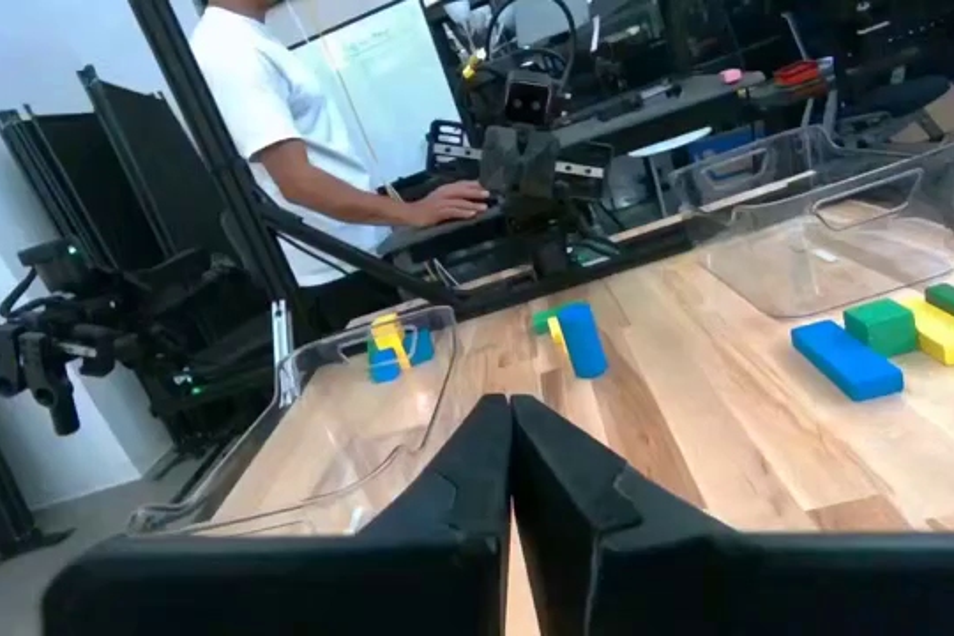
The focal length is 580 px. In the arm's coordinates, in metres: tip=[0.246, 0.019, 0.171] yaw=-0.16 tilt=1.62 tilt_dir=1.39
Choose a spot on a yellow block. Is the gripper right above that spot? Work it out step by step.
Yellow block: pixel (953, 341)
Going straight down, the gripper lands: below the picture
Error right in the picture ≈ 0.260 m
Error up in the picture ≈ 0.240 m
Picture right, in the arm's axes = (cos(yaw), sin(yaw)) = (cos(-0.16), sin(-0.16)) = (0.987, -0.159)
Picture up, in the arm's axes = (-sin(yaw), cos(yaw)) = (0.159, 0.987)
Move = error right * picture right + error up * picture up = 0.260 * (0.987, -0.159) + 0.240 * (0.159, 0.987) = (0.295, 0.196) m
Goal = tip + move = (0.246, 0.019) + (0.295, 0.196) = (0.541, 0.215) m
Distance to move = sqrt(0.295^2 + 0.196^2) = 0.354 m
Lined up (within 0.02 m)? 0.354 >= 0.02, so no
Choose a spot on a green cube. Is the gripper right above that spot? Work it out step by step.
Green cube: pixel (878, 320)
Going straight down, the gripper lands: below the picture
Error right in the picture ≈ 0.234 m
Error up in the picture ≈ 0.269 m
Picture right, in the arm's axes = (cos(yaw), sin(yaw)) = (cos(-0.16), sin(-0.16)) = (0.987, -0.159)
Picture up, in the arm's axes = (-sin(yaw), cos(yaw)) = (0.159, 0.987)
Move = error right * picture right + error up * picture up = 0.234 * (0.987, -0.159) + 0.269 * (0.159, 0.987) = (0.274, 0.228) m
Goal = tip + move = (0.246, 0.019) + (0.274, 0.228) = (0.520, 0.247) m
Distance to move = sqrt(0.274^2 + 0.228^2) = 0.356 m
Lined up (within 0.02 m)? 0.356 >= 0.02, so no
